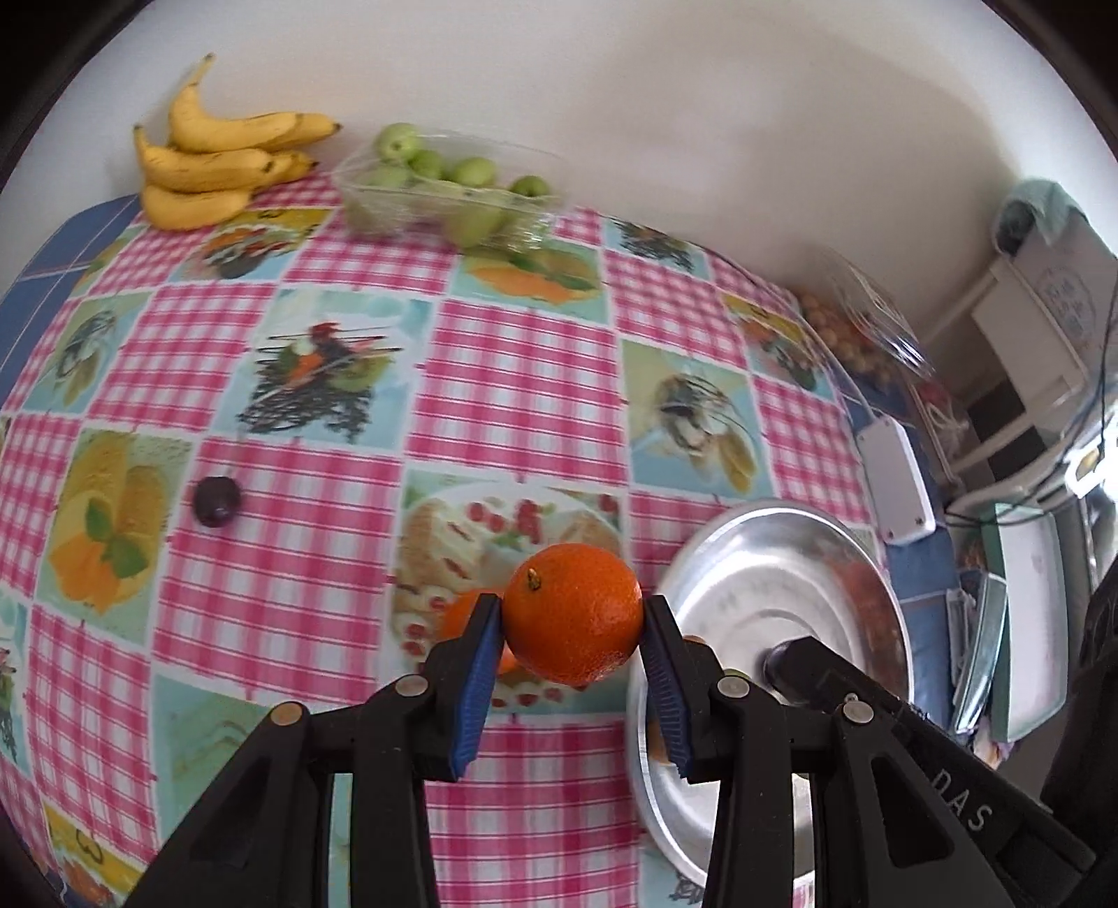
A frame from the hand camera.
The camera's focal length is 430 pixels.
teleop here, will the mandarin seen at (572, 612) fit between the pads at 1.7 cm open? True or false?
False.
How much distance separates the camera from the mandarin seen at (572, 612)? Measure in cm.
10.3
distance camera the bowl seen at (498, 218)
Measure in cm.
25.9
